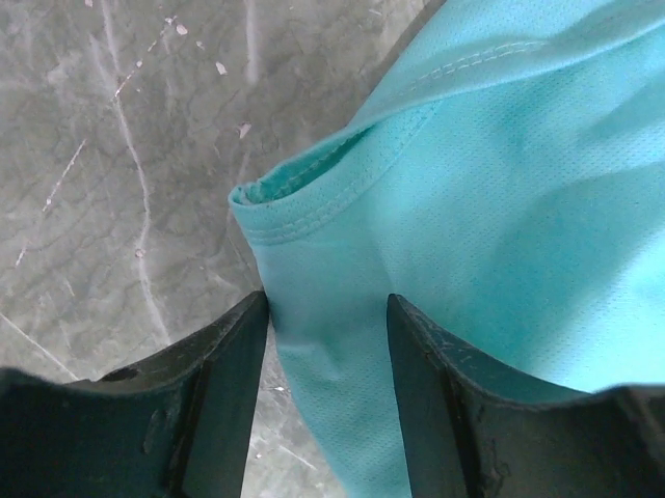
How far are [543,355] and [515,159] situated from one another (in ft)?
0.220

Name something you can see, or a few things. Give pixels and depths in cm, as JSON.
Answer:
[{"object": "t-shirt", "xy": [500, 208], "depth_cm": 13.8}]

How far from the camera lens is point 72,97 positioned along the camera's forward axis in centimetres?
12.8

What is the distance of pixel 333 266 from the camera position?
0.140m

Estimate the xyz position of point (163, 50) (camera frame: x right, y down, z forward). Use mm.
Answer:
(-53, -64, 128)

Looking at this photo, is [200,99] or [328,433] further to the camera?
[328,433]

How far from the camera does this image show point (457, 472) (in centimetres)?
6.6

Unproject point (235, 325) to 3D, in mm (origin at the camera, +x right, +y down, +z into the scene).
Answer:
(-25, 19, 108)

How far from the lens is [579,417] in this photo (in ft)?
0.127

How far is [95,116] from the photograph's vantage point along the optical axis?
0.130 m

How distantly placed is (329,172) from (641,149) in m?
0.097

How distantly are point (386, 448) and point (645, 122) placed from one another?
141 millimetres

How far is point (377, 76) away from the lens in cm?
13.6

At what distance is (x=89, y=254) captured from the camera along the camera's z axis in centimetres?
14.2

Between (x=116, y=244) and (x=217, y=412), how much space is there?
84 mm

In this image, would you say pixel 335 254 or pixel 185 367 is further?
pixel 335 254

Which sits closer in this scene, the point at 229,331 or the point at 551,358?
the point at 229,331

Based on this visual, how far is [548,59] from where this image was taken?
0.120 metres
